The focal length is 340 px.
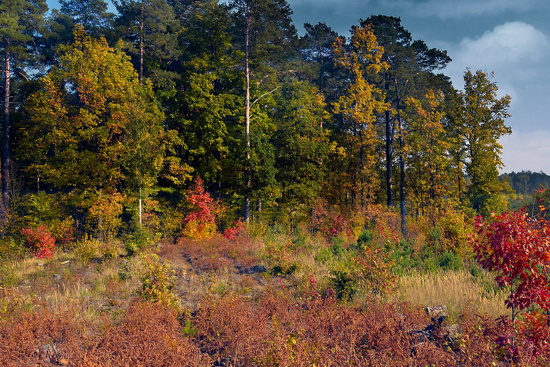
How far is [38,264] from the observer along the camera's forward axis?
43.0 feet

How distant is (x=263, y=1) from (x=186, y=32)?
744 cm

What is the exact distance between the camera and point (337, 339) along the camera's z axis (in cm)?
556

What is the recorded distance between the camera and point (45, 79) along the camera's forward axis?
18.8 meters

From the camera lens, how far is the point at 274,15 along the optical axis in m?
21.8

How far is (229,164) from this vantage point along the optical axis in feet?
73.2

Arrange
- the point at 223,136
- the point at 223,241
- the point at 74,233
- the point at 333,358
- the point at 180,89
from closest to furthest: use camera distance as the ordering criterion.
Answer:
1. the point at 333,358
2. the point at 223,241
3. the point at 74,233
4. the point at 223,136
5. the point at 180,89

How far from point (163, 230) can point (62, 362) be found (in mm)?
14209

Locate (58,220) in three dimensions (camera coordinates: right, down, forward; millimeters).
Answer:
(-11657, 2006, 18351)

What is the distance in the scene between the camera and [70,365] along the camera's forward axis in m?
5.16

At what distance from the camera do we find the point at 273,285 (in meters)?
9.53

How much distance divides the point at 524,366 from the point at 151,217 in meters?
17.5

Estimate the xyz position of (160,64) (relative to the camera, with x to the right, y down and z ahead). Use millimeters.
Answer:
(-8698, -9013, 25915)

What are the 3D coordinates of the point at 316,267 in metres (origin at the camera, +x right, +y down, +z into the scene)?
(1.37, 2.76, 11.41)

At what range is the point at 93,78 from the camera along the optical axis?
18603mm

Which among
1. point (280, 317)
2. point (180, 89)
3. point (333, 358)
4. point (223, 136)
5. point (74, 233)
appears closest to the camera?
point (333, 358)

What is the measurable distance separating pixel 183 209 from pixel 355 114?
12.5 meters

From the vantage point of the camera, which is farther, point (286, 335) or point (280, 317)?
point (280, 317)

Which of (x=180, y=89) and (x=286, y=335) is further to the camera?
(x=180, y=89)

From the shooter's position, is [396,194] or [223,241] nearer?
[223,241]

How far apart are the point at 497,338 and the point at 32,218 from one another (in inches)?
807

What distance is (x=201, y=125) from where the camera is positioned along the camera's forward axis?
23267mm

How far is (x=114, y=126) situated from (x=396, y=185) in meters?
21.7
